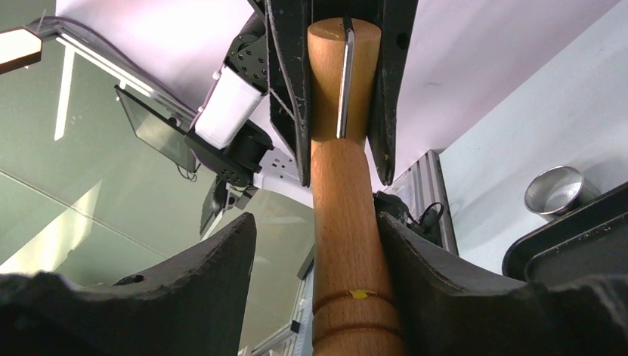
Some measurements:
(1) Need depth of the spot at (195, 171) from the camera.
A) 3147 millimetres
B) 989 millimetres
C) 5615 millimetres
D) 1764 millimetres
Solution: B
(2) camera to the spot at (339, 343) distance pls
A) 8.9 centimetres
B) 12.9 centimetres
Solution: A
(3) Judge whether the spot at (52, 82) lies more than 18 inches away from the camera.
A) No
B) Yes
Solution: B
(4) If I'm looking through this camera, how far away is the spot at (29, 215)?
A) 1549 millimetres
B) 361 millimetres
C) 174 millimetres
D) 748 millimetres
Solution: A
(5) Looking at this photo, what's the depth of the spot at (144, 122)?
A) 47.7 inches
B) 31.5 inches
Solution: B
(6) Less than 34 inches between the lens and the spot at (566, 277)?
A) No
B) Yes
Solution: B
